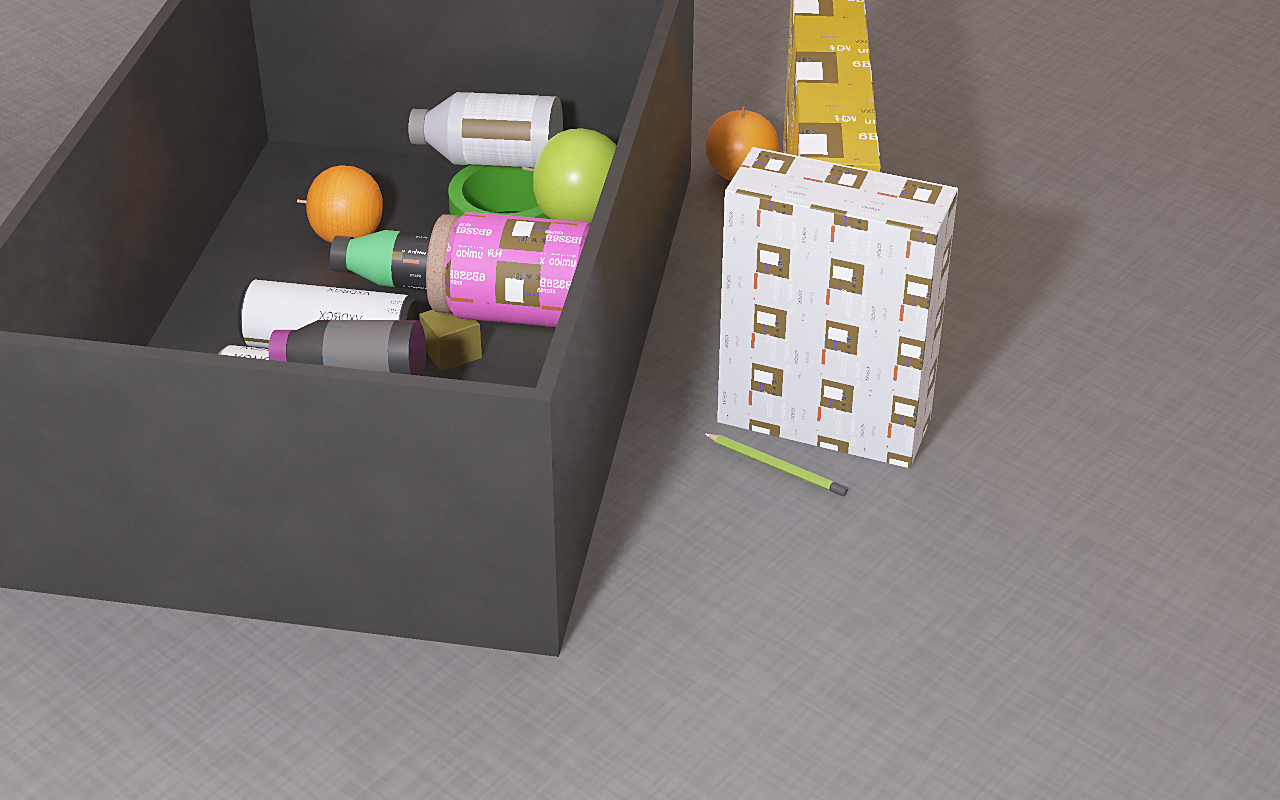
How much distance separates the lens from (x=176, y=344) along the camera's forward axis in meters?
1.599

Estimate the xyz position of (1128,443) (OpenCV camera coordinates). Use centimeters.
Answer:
(36.8, 3.3, 151.0)

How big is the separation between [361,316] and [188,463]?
29.5 cm

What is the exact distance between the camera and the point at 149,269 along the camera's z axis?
1585mm

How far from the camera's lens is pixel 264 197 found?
1764 millimetres

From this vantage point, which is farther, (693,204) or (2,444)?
(693,204)

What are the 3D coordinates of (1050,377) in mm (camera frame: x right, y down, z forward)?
(322, -18, 1572)

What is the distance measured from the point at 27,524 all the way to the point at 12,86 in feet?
2.347

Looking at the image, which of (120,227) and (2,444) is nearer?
(2,444)

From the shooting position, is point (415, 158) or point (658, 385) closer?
point (658, 385)

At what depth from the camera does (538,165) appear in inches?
63.74

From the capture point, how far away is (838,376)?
145.9cm

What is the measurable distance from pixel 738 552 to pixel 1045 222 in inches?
19.77

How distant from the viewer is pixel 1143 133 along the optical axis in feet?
6.081

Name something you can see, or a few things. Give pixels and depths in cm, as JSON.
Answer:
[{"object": "bottle", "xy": [354, 345], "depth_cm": 140.9}, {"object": "pencil", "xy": [779, 464], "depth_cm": 148.1}]

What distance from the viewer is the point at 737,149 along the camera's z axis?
1748 mm

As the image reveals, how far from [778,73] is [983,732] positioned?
0.843 m

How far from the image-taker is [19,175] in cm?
179.6
